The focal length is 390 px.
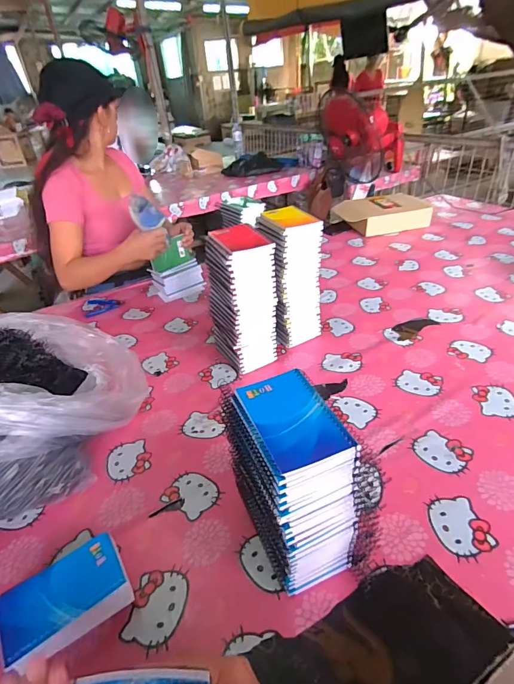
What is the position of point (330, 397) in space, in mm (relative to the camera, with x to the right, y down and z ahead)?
(143, 108, 748)

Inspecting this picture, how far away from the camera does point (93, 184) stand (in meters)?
1.149

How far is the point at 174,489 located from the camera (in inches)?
24.09

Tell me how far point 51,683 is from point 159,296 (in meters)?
0.996

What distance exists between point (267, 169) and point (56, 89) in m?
1.744

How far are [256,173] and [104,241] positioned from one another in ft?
5.558

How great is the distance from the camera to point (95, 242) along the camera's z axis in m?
1.206

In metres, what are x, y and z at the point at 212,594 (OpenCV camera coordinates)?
(-0.056, 0.317, 0.483)

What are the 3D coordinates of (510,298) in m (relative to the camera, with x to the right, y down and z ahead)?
(0.659, -0.113, 1.001)

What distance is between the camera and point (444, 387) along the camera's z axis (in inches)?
29.35

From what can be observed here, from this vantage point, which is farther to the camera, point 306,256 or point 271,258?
point 306,256

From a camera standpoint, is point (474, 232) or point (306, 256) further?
point (474, 232)

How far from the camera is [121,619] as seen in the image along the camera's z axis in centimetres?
46.8

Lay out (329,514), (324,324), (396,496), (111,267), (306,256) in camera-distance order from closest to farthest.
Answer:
1. (329,514)
2. (396,496)
3. (306,256)
4. (324,324)
5. (111,267)

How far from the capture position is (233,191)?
2.376 metres

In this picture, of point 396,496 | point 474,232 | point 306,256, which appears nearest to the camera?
point 396,496

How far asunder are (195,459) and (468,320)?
0.718 m

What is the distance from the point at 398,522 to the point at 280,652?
22.1cm

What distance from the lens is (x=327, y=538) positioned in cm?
42.4

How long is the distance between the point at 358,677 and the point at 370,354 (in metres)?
0.570

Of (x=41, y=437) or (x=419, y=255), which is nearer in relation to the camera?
(x=41, y=437)

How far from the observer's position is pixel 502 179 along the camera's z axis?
1601 millimetres

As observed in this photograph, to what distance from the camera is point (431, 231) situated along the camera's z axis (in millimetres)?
1441
